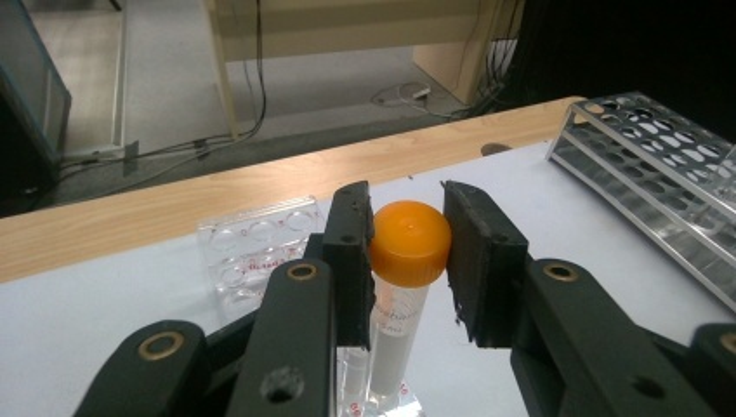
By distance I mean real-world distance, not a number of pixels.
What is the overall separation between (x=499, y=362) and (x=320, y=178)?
0.841 ft

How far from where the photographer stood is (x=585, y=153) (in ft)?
1.319

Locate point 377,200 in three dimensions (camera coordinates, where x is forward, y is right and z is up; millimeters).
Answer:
(369, 10, 8)

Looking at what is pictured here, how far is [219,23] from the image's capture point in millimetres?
1255

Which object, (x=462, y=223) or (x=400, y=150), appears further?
(x=400, y=150)

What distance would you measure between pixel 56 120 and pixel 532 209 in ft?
5.417

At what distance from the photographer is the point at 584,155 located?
405 mm

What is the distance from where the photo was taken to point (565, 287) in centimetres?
6.6

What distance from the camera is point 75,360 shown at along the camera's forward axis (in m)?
0.241

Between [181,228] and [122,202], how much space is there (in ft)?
0.248

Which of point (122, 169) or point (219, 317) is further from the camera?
point (122, 169)

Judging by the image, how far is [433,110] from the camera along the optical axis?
6.134 ft

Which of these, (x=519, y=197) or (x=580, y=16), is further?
(x=580, y=16)

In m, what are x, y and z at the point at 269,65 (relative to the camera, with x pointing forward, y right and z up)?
(2.101, -0.546, 0.802)

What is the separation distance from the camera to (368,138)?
164.4cm

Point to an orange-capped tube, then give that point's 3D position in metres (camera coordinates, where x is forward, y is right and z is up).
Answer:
(405, 261), at (0.093, 0.009, -0.013)

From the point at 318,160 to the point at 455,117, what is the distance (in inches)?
59.09

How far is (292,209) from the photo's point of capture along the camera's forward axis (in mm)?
254
